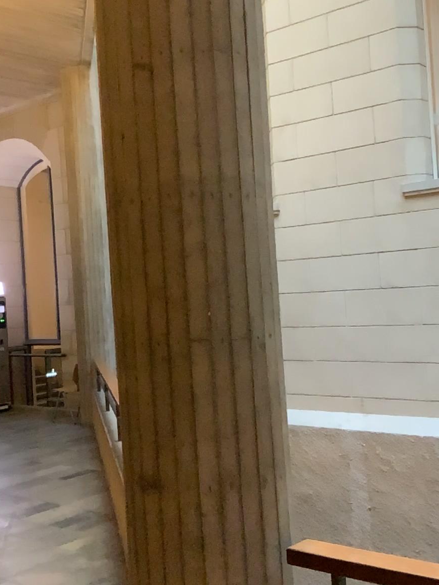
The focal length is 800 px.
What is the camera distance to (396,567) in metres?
2.20

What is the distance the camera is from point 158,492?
2413 mm

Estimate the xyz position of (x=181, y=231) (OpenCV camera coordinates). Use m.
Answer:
(-0.11, -0.18, 2.36)

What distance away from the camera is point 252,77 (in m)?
2.45

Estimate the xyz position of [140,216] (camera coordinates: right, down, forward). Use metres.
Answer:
(-0.24, -0.23, 2.41)

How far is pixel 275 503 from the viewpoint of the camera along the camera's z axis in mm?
2514

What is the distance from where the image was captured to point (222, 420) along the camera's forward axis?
237 cm

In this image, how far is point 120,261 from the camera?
2431mm

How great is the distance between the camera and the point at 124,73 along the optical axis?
7.91ft

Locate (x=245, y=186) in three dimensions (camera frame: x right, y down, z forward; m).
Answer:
(0.08, -0.32, 2.41)

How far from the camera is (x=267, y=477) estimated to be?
8.04ft

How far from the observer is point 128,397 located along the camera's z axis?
8.16 ft
